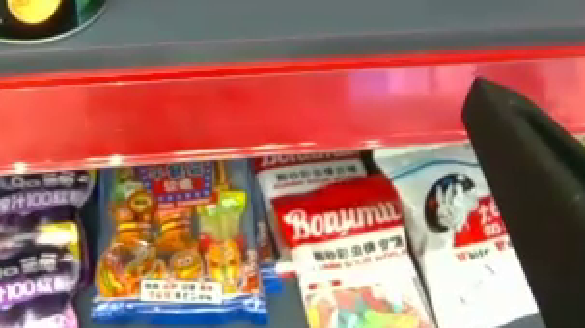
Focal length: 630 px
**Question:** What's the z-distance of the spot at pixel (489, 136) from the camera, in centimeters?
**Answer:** 12.8

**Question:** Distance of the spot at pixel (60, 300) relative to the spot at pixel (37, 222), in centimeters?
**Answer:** 8.5

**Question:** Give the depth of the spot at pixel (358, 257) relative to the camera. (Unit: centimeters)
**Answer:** 62.1

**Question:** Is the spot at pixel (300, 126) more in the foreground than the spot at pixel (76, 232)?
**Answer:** Yes.

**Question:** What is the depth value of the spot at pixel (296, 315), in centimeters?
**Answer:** 61.1

